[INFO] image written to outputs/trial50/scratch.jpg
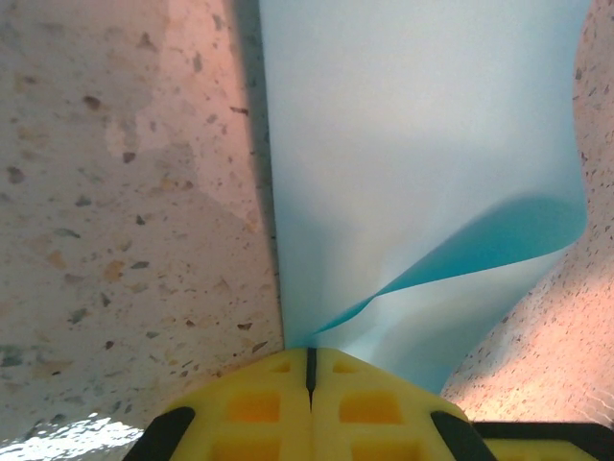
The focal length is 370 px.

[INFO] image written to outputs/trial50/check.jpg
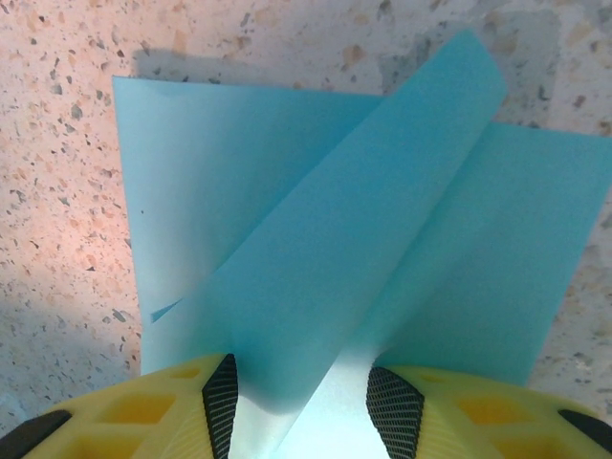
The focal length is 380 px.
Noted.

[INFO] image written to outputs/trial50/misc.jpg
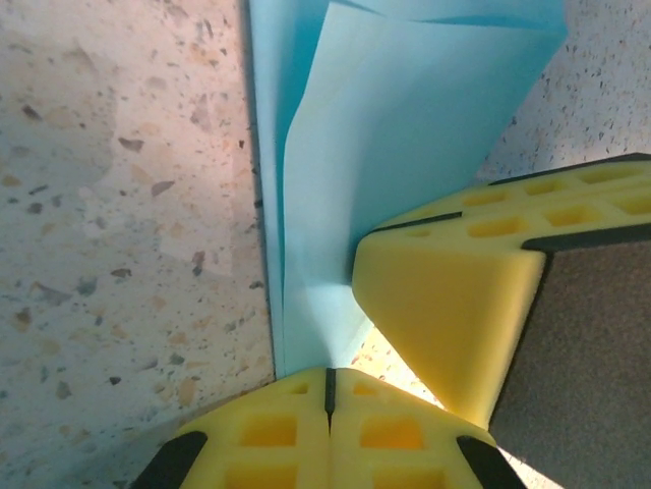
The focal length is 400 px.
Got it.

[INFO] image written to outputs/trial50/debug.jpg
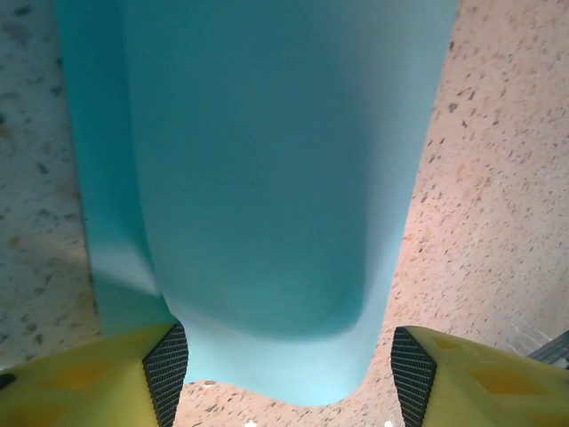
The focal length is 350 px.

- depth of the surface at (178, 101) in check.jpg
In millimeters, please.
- 81 mm
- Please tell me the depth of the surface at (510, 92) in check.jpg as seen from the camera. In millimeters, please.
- 61 mm
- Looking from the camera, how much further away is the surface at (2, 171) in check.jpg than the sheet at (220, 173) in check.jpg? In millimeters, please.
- 24 mm
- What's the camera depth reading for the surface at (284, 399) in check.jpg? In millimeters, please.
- 96 mm
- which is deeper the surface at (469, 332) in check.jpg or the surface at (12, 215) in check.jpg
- the surface at (12, 215) in check.jpg
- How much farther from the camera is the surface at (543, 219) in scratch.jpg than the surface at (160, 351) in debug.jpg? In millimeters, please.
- 54 mm
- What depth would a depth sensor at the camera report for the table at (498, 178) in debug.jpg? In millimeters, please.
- 158 mm
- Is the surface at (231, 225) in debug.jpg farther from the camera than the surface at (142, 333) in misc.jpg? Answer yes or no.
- yes
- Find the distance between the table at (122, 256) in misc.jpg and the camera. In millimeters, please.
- 61 mm
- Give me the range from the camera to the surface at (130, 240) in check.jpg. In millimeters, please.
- 100 mm
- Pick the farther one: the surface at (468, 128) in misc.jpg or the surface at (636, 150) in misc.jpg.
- the surface at (636, 150) in misc.jpg
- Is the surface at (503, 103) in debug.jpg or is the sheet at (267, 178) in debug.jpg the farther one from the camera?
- the surface at (503, 103) in debug.jpg
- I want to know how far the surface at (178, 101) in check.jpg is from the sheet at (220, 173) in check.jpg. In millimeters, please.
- 18 mm
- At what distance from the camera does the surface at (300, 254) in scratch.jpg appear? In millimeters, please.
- 81 mm
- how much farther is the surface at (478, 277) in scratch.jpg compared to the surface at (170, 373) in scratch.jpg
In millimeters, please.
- 50 mm
